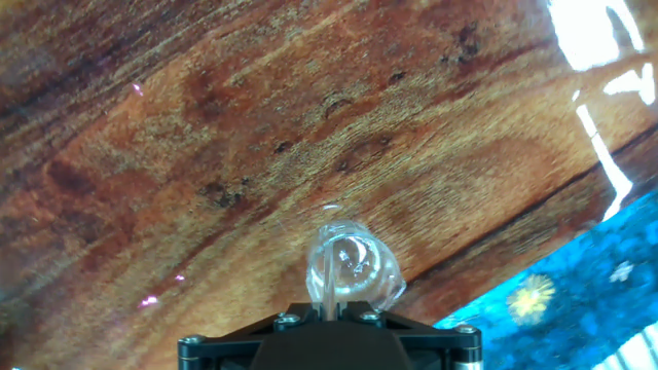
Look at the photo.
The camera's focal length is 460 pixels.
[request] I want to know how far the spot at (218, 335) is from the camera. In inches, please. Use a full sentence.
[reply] In camera coordinates, the spot at (218, 335) has a depth of 21.1in.
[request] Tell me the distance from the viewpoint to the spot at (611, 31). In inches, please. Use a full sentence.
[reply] The spot at (611, 31) has a depth from the camera of 21.0in.
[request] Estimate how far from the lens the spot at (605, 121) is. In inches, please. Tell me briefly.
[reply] Measured from the camera, the spot at (605, 121) is 21.4in away.
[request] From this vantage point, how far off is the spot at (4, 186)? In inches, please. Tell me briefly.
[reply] The spot at (4, 186) sits 19.9in from the camera.
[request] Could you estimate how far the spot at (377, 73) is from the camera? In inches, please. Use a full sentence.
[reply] The distance from the camera to the spot at (377, 73) is 20.5in.
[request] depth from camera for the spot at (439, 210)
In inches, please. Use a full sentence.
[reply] As far as I can tell, the spot at (439, 210) is 21.3in from the camera.
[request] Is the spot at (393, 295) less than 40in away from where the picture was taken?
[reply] yes
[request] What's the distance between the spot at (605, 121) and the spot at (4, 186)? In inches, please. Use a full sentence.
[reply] A string stretched from the spot at (605, 121) to the spot at (4, 186) would measure 26.8in.
